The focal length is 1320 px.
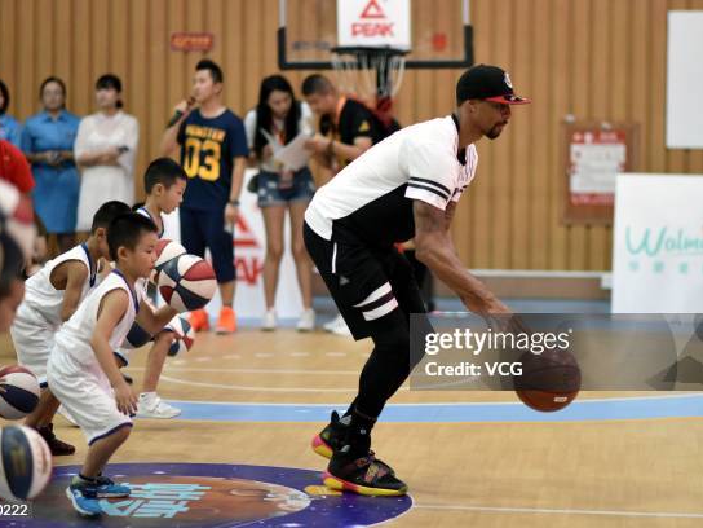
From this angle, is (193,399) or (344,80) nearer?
(193,399)

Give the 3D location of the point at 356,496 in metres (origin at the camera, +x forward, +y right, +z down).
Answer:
(6.09, 0.02, 1.07)

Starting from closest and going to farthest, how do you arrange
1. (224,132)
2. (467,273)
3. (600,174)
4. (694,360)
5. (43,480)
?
1. (43,480)
2. (467,273)
3. (694,360)
4. (224,132)
5. (600,174)

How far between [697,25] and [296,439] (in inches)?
353

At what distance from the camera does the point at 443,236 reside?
584 centimetres

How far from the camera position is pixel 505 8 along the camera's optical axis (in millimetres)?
14791

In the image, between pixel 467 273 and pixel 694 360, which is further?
pixel 694 360

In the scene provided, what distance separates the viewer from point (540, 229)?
49.1 ft

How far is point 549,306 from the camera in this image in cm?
1421

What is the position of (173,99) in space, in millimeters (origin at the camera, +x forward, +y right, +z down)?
(15418, -2072, -1921)

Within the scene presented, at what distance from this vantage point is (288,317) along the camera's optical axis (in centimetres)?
1299

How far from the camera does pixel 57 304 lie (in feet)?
23.3

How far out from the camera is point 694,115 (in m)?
14.6

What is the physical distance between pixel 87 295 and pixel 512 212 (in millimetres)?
8956

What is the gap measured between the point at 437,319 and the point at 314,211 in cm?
167

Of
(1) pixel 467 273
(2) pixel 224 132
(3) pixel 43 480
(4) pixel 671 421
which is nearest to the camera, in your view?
(3) pixel 43 480

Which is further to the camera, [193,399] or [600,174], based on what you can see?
[600,174]

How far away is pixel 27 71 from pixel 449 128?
10.7 meters

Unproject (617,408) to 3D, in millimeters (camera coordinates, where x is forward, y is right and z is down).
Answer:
(8415, 1685, 914)

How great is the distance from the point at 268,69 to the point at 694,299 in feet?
18.3

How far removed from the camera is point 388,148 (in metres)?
6.14

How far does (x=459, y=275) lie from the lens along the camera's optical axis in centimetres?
574

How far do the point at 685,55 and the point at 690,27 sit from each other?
11.7 inches
